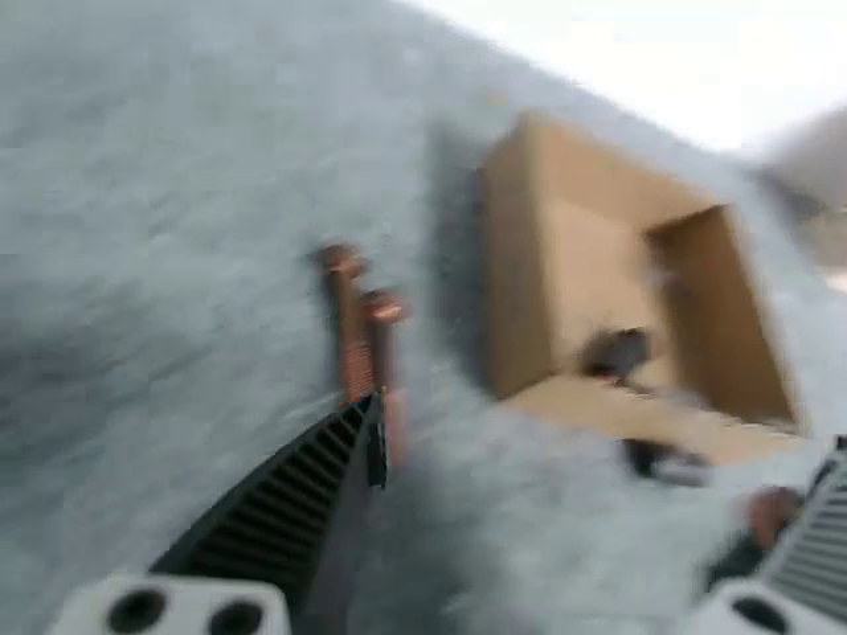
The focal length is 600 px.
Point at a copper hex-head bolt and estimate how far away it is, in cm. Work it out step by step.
Position in the image: (384, 307)
Edge pixels: (382, 289), (404, 455)
Span in the image = sqrt((404 - 382)^2 + (455 - 289)^2) = 167 px
True span: about 7.2 cm
Distance from the camera = focal length * true span / span in the image = 600 * 7.2 / 167 = 25.9 cm
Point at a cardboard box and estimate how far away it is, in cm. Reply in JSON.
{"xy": [601, 241], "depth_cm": 40.0}
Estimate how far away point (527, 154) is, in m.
0.308
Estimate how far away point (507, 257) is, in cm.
29.9
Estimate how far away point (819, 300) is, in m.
0.536
